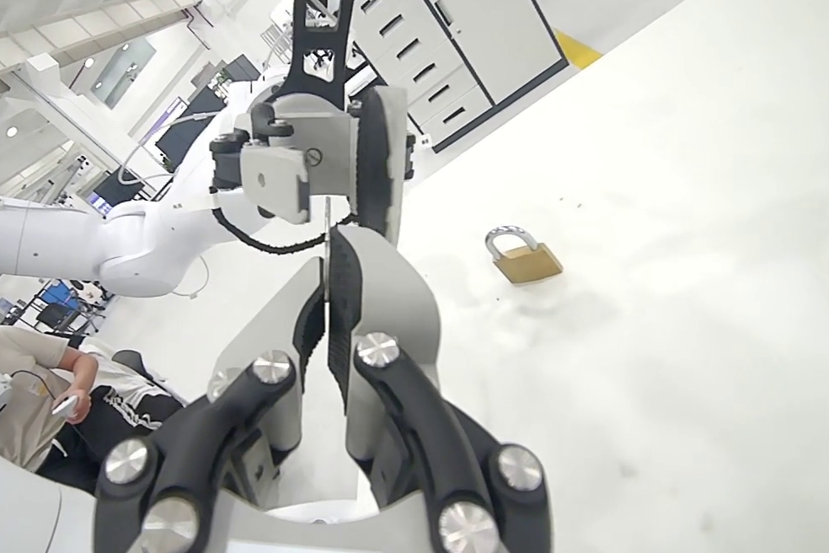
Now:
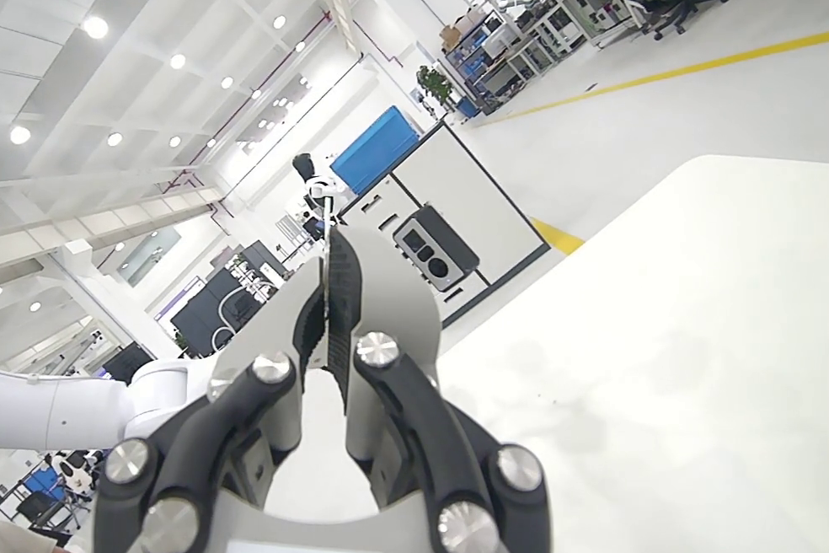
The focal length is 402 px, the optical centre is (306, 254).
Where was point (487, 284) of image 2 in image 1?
[492, 104]
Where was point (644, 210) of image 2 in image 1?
out of view
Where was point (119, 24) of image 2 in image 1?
out of view
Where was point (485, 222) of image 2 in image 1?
[502, 30]
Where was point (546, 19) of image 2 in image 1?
out of view
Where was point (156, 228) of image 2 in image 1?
[126, 39]
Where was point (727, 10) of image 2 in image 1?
out of view
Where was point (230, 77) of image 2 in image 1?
out of view
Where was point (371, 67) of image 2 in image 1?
out of view
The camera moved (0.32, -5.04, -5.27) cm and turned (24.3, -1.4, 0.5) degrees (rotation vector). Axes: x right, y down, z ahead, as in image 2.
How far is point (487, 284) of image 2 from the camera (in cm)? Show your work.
Same point in image 1: (492, 104)
Lens distortion: small
Without the rotation = (492, 104) rotated by (-24.3, 1.4, -0.5) degrees = (492, 279)
Shift in x = 492 - 487 = 5 px, too small to triangulate
Depth by eye: about 246.0 cm
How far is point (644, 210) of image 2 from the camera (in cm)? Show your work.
Same point in image 1: out of view, so can't triangulate
Depth by eye: about 52.2 cm
